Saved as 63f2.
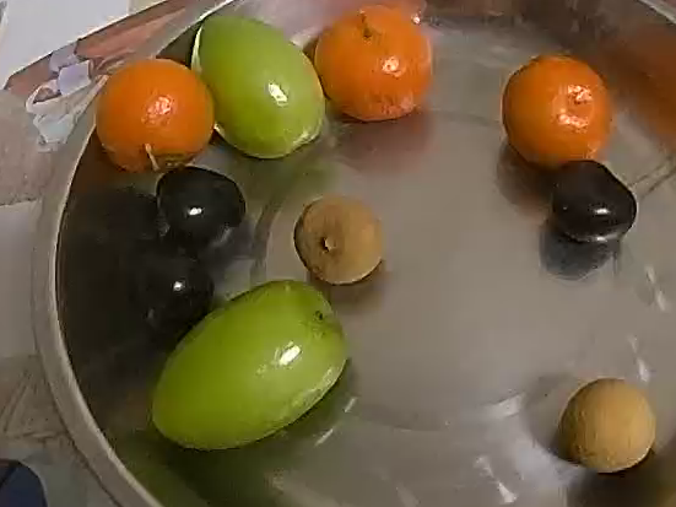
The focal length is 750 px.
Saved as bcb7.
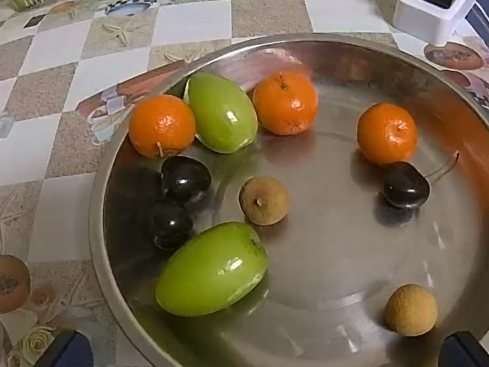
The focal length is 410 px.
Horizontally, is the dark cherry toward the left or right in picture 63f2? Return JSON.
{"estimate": "right"}
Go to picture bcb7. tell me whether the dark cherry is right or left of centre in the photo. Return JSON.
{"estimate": "right"}
